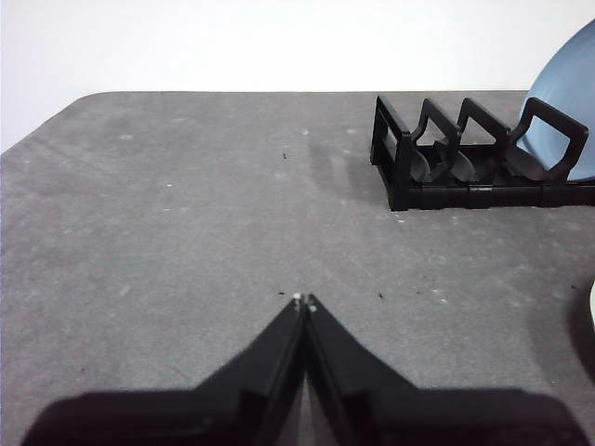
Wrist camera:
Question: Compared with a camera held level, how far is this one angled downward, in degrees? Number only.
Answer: 33

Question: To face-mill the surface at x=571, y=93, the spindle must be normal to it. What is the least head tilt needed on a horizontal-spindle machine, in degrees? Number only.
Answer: 36

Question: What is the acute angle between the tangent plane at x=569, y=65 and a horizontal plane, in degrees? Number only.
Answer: 63

